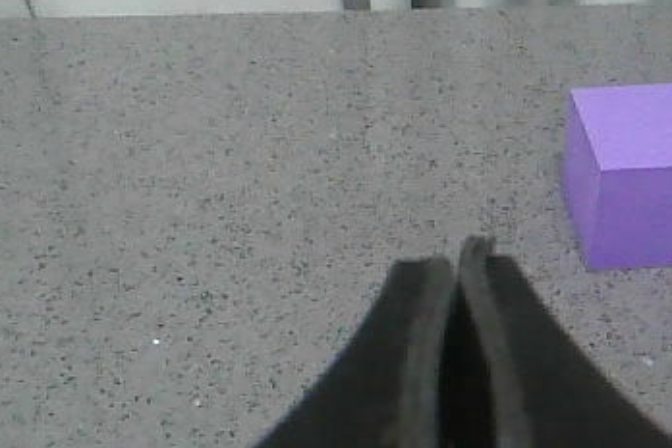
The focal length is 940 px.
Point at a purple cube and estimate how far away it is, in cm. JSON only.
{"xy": [653, 163], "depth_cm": 39.4}
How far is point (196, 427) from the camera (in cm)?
36.0
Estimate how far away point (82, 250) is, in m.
0.437
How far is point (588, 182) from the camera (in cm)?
41.4
